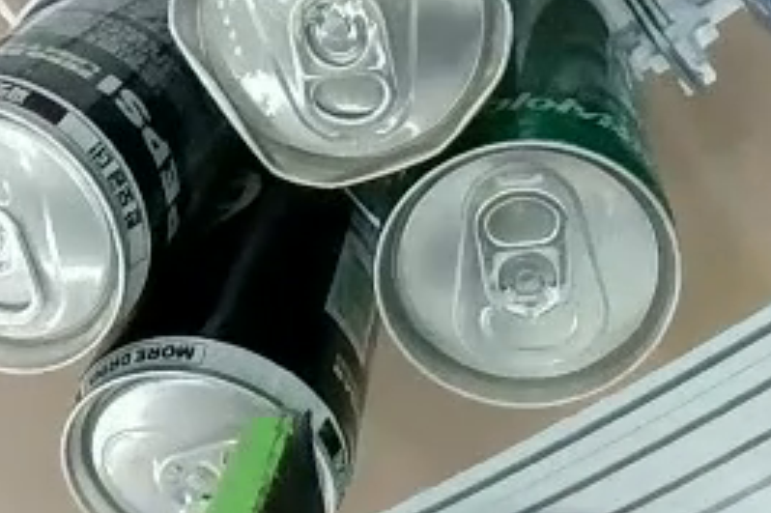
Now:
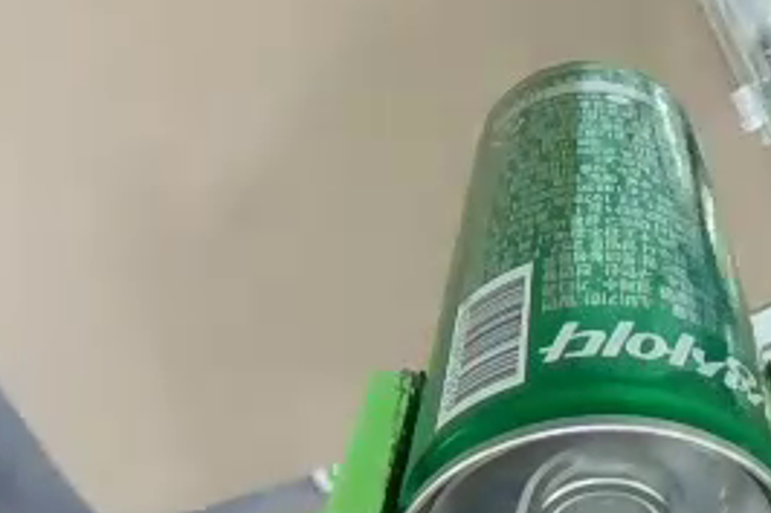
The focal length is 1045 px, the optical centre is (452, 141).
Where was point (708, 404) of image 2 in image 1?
on the gripper
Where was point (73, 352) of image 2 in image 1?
out of view
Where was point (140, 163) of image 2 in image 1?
out of view
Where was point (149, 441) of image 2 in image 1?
out of view
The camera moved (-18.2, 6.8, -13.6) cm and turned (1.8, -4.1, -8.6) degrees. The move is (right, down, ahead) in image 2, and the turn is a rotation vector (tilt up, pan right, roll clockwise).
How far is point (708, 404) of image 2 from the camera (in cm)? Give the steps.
Same point in image 1: it moves with the camera, so can't triangulate
Depth ≈ 10.8 cm
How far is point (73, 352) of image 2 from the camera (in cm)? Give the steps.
Same point in image 1: out of view, so can't triangulate
Depth ≈ 59.8 cm
